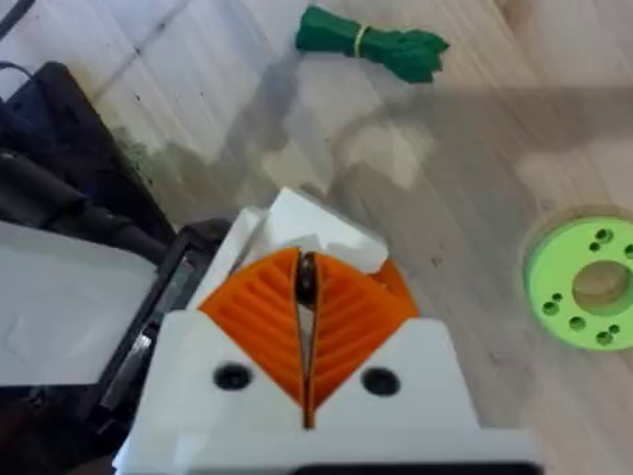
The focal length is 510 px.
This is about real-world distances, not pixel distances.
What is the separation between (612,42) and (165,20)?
29.9 centimetres

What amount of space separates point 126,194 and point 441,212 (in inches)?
9.44

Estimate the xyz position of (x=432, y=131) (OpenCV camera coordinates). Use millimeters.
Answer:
(79, -73, 355)

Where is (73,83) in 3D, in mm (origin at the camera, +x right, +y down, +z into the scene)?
(-193, -122, 397)

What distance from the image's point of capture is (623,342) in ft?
1.159

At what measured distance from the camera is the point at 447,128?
0.353 metres

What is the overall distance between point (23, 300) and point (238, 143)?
8.83 inches

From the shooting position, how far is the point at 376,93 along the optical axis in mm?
356

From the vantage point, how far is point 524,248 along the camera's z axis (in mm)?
365

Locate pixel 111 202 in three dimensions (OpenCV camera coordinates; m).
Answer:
(-0.160, -0.027, 0.391)

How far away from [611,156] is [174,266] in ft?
0.941

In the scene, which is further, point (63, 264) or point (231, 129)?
point (231, 129)

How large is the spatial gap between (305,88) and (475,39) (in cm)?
11.6

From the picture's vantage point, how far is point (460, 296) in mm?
383

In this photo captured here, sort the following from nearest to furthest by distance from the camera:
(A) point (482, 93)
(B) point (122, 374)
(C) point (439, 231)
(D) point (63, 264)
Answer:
(D) point (63, 264)
(B) point (122, 374)
(A) point (482, 93)
(C) point (439, 231)

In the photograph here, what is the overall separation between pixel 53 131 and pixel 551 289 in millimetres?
398

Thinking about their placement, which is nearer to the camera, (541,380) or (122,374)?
(122,374)

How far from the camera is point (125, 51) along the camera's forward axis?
1.257ft

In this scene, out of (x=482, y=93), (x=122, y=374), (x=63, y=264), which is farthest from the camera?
(x=482, y=93)

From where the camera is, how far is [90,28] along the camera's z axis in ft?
1.262

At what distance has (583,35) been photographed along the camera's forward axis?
0.324m

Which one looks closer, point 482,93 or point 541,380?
point 482,93

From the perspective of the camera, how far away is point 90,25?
0.384 metres
